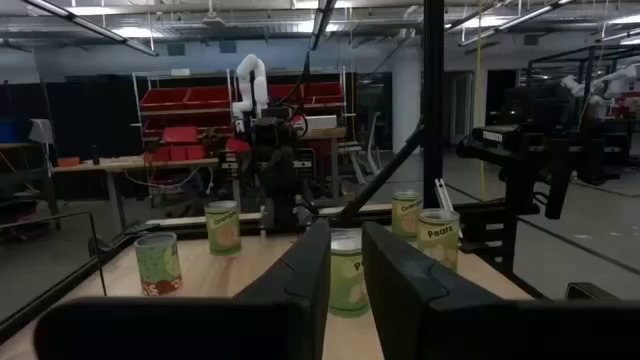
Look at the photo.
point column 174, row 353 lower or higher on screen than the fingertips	Lower.
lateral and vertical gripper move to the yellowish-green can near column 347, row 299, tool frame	Right: 2 cm and down: 24 cm.
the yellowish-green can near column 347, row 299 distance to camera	44 cm.
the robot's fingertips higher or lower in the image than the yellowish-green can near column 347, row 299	Higher.
